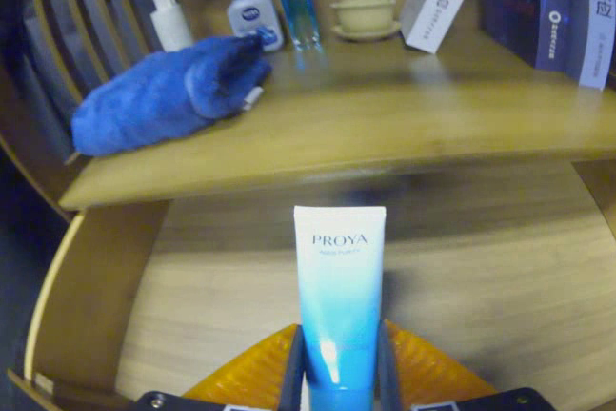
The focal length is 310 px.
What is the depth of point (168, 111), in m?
0.191
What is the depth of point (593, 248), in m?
0.225
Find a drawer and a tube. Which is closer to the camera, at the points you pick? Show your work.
Drawer: at (393, 284), depth ≈ 24.1 cm
Tube: at (338, 304), depth ≈ 12.2 cm
Depths: 12.2 < 24.1
Closer to the camera: tube
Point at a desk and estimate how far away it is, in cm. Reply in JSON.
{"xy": [393, 132], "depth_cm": 18.8}
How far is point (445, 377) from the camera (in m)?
0.088
